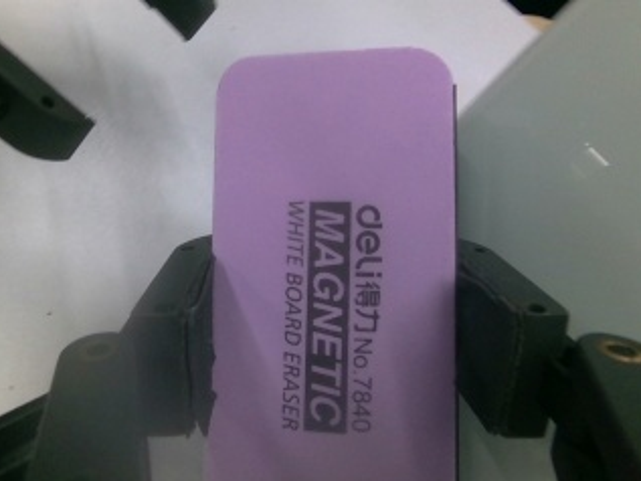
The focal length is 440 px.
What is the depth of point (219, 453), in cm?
8.6
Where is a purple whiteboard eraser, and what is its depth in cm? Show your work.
Location: (334, 247)
Edge pixels: (215, 266), (455, 266)
Size in the image = 455 - 215 = 240 px
Real size ≈ 4.5 cm
Distance = focal length * real size / size in the image = 440 * 4.5 / 240 = 8.2 cm
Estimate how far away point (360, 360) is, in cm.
8.1
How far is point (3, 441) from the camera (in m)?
0.060
